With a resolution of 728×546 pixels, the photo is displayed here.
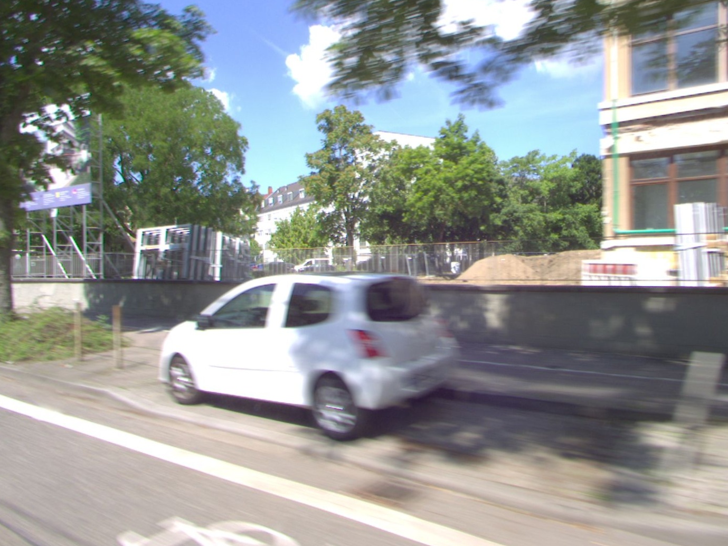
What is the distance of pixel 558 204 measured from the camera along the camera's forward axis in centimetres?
6440

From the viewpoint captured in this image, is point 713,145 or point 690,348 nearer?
point 690,348

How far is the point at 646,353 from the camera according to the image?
23.8 ft

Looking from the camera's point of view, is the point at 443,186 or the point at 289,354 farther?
the point at 443,186

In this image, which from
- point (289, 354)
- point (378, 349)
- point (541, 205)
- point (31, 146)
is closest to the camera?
point (378, 349)

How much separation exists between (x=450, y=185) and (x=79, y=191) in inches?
1179

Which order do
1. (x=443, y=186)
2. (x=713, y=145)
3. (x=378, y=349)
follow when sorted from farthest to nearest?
(x=443, y=186) → (x=713, y=145) → (x=378, y=349)

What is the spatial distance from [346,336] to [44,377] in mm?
5246

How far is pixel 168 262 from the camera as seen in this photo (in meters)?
16.7

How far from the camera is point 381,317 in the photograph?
4.89 m

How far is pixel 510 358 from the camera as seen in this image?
24.9 feet

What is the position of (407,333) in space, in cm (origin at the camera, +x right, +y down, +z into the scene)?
(42, 56, 500)

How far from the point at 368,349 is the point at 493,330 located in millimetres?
4647

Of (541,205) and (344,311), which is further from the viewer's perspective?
(541,205)

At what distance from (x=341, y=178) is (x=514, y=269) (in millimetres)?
16428

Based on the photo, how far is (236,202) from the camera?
41.0 m

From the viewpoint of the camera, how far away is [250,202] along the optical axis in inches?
1508

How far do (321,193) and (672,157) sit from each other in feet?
117

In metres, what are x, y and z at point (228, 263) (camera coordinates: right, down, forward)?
(-4.78, -0.35, 19.06)

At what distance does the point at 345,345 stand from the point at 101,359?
563 centimetres

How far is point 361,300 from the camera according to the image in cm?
482

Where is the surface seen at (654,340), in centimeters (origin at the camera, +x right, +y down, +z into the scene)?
(423, 95, 720)

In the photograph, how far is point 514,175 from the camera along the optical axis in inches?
2452
